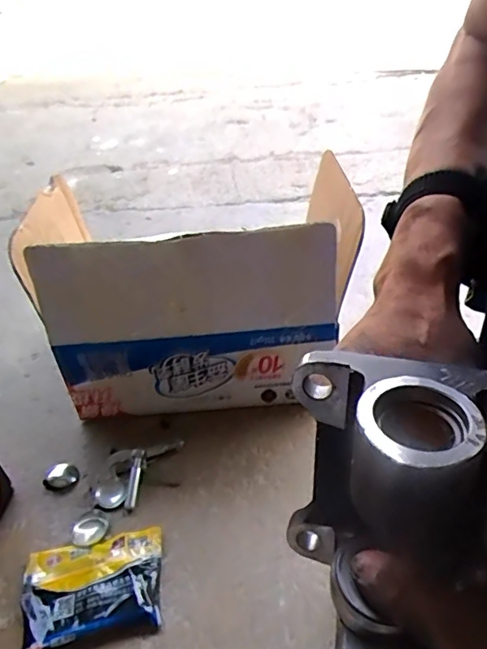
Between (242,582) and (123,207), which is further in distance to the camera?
(123,207)

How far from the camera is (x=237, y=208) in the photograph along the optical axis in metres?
1.005

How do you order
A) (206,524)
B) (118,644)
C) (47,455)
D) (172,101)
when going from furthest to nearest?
(172,101), (47,455), (206,524), (118,644)

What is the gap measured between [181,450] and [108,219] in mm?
595

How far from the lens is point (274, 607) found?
1.386 ft

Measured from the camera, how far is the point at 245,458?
0.541 metres

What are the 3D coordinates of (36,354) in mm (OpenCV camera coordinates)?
(-278, 40, 701)

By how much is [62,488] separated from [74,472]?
1.9 centimetres

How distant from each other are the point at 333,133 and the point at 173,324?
1.038 metres

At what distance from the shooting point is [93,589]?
43.1 centimetres

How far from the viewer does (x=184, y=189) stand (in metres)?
1.083

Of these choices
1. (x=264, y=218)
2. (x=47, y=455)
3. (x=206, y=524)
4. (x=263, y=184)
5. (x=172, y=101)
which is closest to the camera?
(x=206, y=524)

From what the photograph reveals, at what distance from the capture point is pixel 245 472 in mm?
527

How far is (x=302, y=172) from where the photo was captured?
111.8 cm

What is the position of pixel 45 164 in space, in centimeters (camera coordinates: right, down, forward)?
(-47.7, -38.4, 125.0)

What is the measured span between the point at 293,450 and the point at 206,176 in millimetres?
760

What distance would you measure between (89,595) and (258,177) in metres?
0.891

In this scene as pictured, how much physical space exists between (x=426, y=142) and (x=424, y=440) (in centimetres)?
24.2

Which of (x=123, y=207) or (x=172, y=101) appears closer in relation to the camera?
(x=123, y=207)

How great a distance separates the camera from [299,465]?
53.3cm

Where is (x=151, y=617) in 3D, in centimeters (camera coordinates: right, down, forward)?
(-7.5, 23.9, 42.4)

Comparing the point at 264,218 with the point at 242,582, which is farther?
the point at 264,218

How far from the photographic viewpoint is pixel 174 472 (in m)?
0.530
